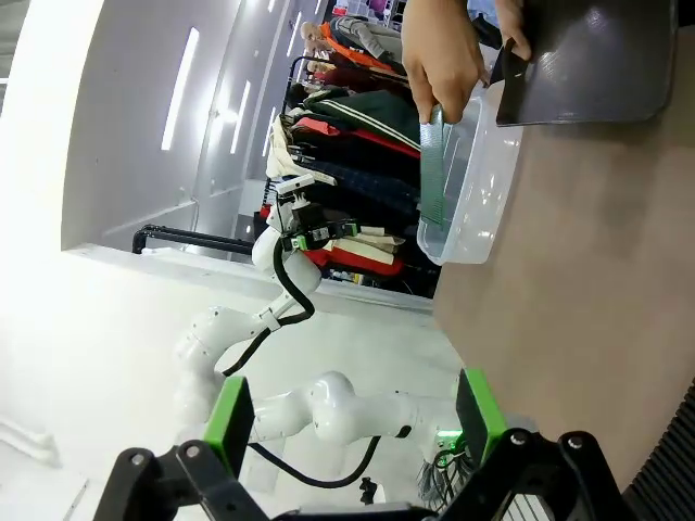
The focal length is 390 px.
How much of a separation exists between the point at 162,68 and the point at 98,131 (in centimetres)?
89.8

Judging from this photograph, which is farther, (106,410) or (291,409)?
(106,410)

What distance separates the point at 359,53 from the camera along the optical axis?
2898mm

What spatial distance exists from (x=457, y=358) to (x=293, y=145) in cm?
143.3

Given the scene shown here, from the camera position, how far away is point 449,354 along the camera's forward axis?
206.5 centimetres

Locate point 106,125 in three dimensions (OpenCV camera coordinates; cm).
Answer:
(-147.7, -88.1, 196.2)

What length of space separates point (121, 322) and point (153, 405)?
54.1 cm

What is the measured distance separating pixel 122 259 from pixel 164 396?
82.1cm

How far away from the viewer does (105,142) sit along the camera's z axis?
2008 mm

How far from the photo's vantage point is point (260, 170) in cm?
640.9

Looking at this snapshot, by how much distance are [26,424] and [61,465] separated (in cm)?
42.1

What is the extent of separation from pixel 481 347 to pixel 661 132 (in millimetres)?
486

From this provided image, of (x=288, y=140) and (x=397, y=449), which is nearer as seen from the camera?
(x=288, y=140)

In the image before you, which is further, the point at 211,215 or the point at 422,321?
the point at 211,215

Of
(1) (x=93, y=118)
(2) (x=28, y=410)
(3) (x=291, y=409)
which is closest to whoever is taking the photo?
(3) (x=291, y=409)

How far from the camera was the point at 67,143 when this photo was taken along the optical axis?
5.318 ft

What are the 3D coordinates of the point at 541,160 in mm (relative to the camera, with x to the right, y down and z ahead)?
(326, -185, 591)

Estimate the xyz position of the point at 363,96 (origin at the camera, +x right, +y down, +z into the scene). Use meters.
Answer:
(0.070, -0.831, 1.754)

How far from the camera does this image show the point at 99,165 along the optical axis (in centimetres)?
200.2

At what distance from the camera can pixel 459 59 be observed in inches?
14.74

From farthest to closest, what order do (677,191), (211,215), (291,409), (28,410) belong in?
1. (211,215)
2. (28,410)
3. (291,409)
4. (677,191)

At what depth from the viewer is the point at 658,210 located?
1.061 ft

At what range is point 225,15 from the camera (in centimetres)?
327.6
